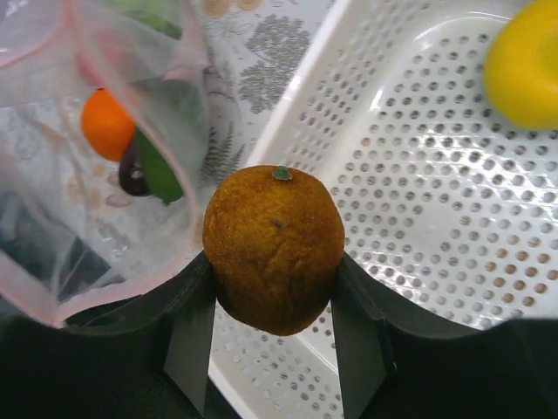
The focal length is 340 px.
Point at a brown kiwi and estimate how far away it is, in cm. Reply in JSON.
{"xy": [274, 249], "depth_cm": 11.2}
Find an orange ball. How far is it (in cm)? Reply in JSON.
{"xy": [107, 124], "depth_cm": 31.1}
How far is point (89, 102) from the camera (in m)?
0.316
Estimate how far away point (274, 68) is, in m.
0.318
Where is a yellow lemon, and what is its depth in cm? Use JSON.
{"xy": [523, 74], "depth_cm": 18.7}
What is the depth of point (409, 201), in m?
0.267
